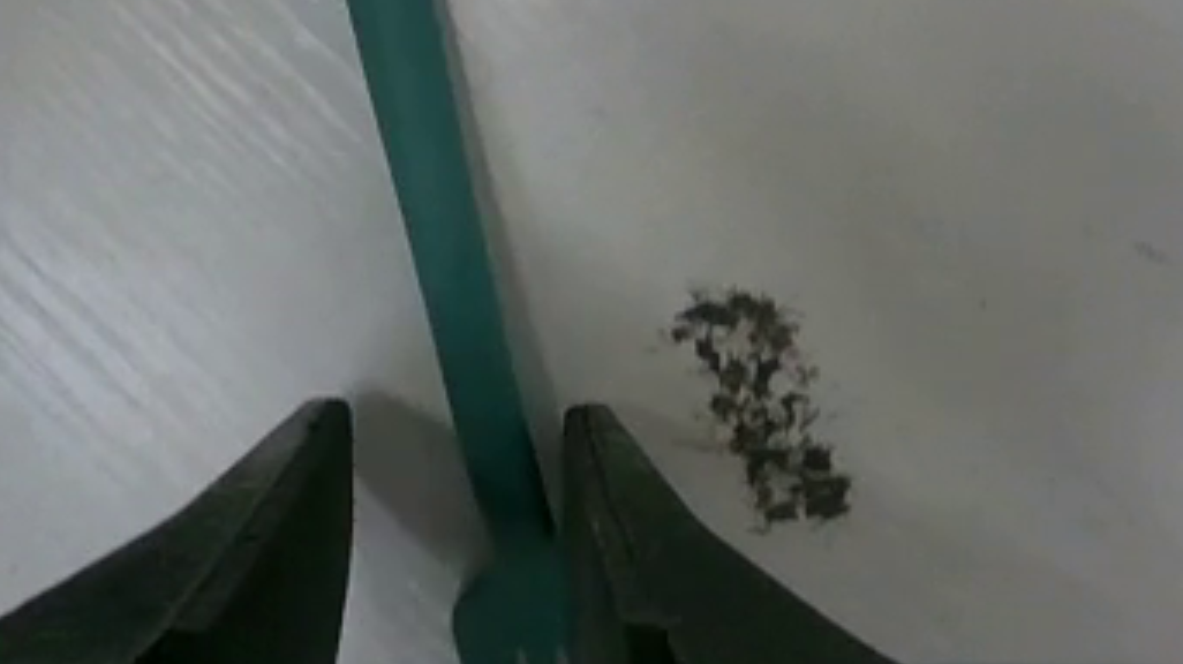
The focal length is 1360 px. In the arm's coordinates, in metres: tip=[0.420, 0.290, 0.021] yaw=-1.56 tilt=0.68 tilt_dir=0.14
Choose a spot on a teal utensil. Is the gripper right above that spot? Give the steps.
Teal utensil: pixel (510, 624)
Where the gripper would land: (452, 429)
Error right in the picture: about 0.007 m
Error up in the picture: about -0.023 m
Picture right, in the arm's axes = (cos(yaw), sin(yaw)) = (cos(-1.56), sin(-1.56)) = (0.011, -1.000)
Picture up, in the arm's axes = (-sin(yaw), cos(yaw)) = (1.000, 0.011)
Move = error right * picture right + error up * picture up = 0.007 * (0.011, -1.000) + (-0.023) * (1.000, 0.011) = (-0.023, -0.007) m
Target = tip + move = (0.420, 0.290) + (-0.023, -0.007) = (0.397, 0.283) m
Length of the move = sqrt((-0.023)^2 + (-0.007)^2) = 0.024 m
Lined up (within 0.02 m)? 0.024 >= 0.02, so no
